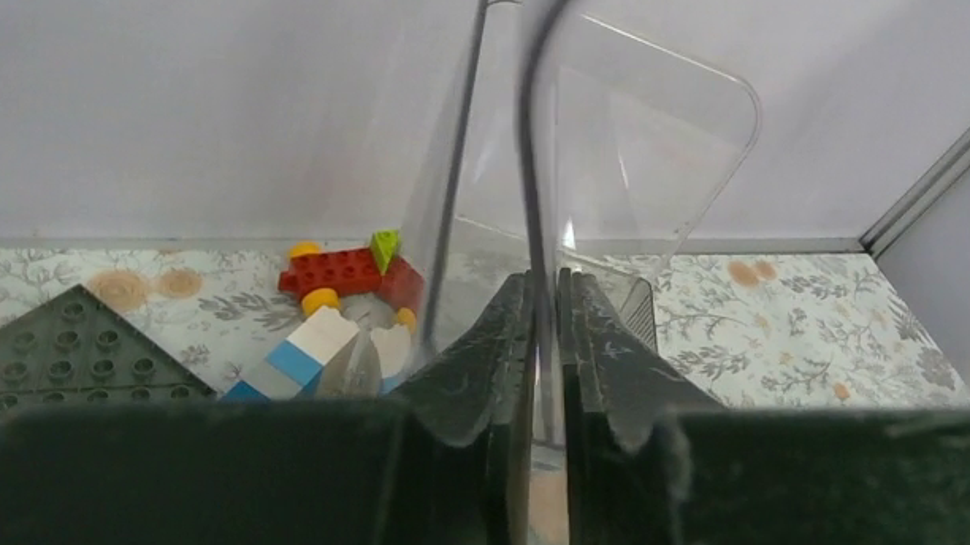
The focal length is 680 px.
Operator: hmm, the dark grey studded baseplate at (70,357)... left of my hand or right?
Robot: Left
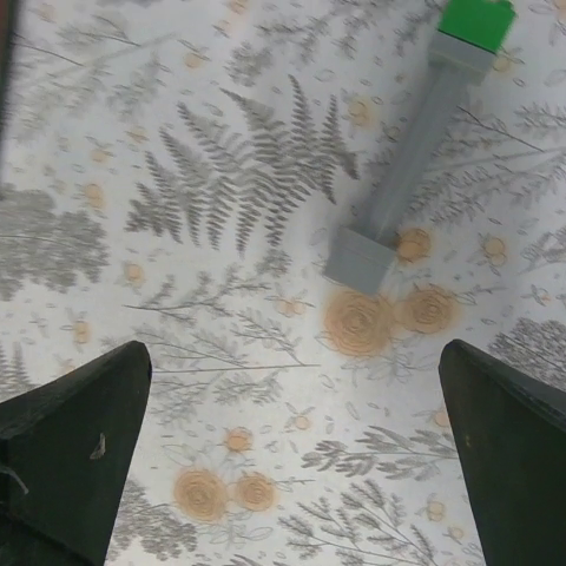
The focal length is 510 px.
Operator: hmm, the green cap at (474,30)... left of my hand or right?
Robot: Right
